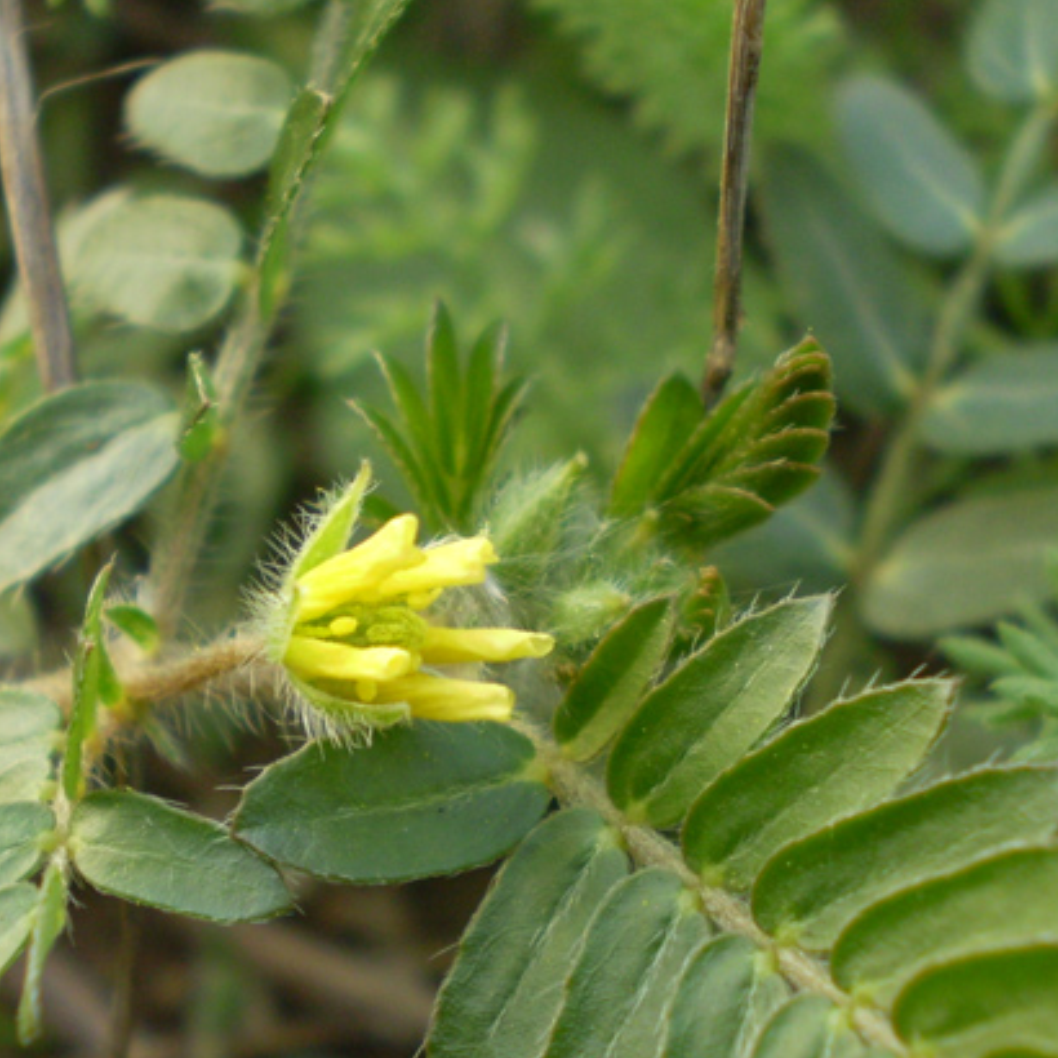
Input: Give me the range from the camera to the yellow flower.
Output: 5.9 cm
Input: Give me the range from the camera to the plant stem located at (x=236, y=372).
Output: 7.0 cm
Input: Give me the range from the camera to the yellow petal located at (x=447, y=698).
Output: 5.9 cm
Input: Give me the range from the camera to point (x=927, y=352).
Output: 8.9 cm
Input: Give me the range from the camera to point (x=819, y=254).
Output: 9.1 cm
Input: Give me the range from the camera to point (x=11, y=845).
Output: 6.1 cm
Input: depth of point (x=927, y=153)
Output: 8.9 cm
